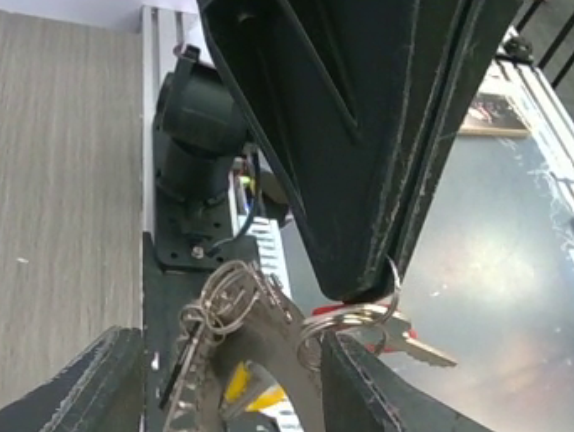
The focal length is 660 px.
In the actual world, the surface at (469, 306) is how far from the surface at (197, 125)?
About 30.9 cm

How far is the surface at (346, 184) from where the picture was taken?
About 14.9 cm

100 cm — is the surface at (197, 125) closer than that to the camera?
Yes

